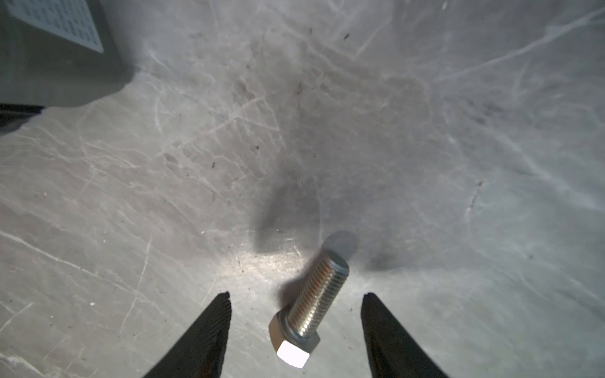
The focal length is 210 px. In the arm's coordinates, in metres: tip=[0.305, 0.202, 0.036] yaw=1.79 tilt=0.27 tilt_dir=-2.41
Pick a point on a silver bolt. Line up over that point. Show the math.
Silver bolt: pixel (314, 301)
Going straight down, the gripper lands at: (298, 271)
Offset right in the picture ≈ 0.009 m
Offset up in the picture ≈ -0.005 m
Picture right, in the arm's axes = (cos(yaw), sin(yaw)) = (cos(1.79), sin(1.79)) = (-0.217, 0.976)
Picture up, in the arm's axes = (-sin(yaw), cos(yaw)) = (-0.976, -0.217)
Move = offset right · picture right + offset up · picture up = 0.009 · (-0.217, 0.976) + (-0.005) · (-0.976, -0.217) = (0.003, 0.010) m
Target = tip + move = (0.305, 0.202) + (0.003, 0.010) = (0.308, 0.212) m
Distance to move = √(0.003² + 0.010²) = 0.010 m
Already lined up (within 0.02 m)? 0.010 < 0.02, so yes
